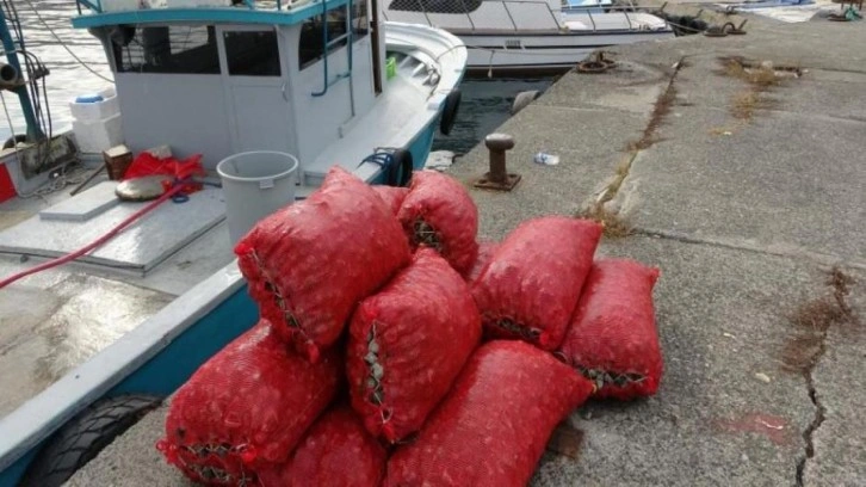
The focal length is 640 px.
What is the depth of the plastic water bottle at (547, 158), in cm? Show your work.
Endpoints: (534, 156), (559, 161)
Real span ≈ 21.9 cm
Apparent span = √((559 − 534)² + (161 − 156)²) = 25 px
Depth = focal length × real span / apparent span = 640 × 21.9 / 25 = 560.6 cm
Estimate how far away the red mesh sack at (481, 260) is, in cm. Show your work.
Endpoints: (492, 241), (468, 281)
Real span ≈ 22.6 cm
Apparent span = √((492 − 468)² + (281 − 241)²) = 47 px
Depth = focal length × real span / apparent span = 640 × 22.6 / 47 = 307.7 cm
